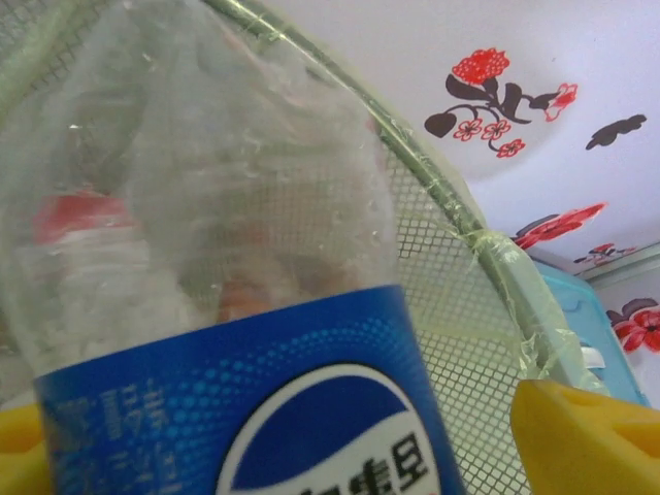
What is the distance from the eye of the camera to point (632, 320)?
2.113 ft

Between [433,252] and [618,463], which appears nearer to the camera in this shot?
[618,463]

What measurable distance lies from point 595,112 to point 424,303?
23.2cm

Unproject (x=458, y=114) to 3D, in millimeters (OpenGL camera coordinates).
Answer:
(82, 85, -259)

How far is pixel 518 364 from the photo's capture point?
0.14m

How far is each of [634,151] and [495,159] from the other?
5.60 inches

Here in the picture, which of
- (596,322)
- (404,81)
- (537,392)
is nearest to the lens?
(537,392)

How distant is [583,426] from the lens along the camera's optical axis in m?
0.07

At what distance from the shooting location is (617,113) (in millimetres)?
295

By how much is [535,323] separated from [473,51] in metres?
0.15

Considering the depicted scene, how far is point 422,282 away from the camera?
0.16 m

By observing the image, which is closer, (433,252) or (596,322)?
(433,252)

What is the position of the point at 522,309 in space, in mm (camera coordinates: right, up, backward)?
(67, -22, -141)

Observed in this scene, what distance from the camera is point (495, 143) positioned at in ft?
0.97

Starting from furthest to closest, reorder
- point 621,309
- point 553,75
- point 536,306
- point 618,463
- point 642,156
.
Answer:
point 621,309 → point 642,156 → point 553,75 → point 536,306 → point 618,463

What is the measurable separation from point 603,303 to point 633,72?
1.762 ft

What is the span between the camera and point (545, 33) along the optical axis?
0.21 metres

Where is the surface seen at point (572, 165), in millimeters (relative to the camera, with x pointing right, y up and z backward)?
(211, 71, -349)

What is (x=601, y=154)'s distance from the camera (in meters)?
0.34

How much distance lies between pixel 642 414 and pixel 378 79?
0.19m

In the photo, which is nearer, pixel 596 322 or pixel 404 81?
pixel 404 81

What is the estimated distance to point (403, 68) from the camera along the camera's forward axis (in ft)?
0.71

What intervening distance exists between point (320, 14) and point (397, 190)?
0.09 meters
